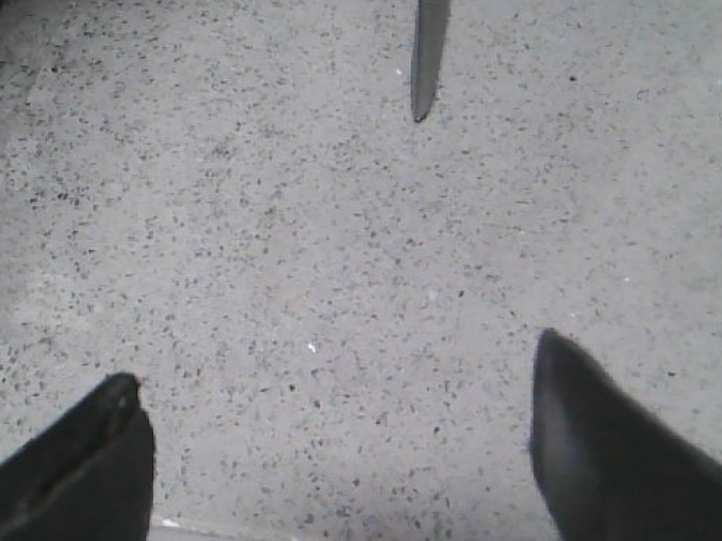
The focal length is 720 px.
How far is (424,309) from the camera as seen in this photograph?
27.2 centimetres

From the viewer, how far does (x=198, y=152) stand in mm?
290

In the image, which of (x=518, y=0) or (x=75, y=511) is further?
(x=518, y=0)

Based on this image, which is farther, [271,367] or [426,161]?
[426,161]

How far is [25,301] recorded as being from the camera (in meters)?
0.25

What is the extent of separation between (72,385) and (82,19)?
170 mm

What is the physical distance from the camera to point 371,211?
11.37 inches

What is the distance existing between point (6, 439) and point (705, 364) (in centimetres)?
24.6

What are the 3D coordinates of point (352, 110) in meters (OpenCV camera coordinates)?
(-0.003, -0.070, 0.312)

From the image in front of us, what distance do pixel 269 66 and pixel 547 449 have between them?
245 mm

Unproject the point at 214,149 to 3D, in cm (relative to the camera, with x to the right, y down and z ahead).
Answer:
(-6.1, -5.0, 29.2)

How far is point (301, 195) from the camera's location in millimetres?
288

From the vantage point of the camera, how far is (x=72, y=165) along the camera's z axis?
0.917 ft

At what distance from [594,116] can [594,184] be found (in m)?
0.04

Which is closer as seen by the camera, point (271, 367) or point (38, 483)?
point (38, 483)

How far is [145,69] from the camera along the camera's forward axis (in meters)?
0.31

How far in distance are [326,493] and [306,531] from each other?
0.51 inches

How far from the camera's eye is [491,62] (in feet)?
1.10

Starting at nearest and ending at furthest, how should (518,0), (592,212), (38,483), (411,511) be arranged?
(38,483), (411,511), (592,212), (518,0)

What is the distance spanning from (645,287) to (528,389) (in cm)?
6.8

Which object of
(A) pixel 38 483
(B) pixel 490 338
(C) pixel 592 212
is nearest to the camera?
(A) pixel 38 483

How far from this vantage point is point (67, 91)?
296mm

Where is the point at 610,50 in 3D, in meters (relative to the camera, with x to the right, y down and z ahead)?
(0.121, -0.107, 0.350)
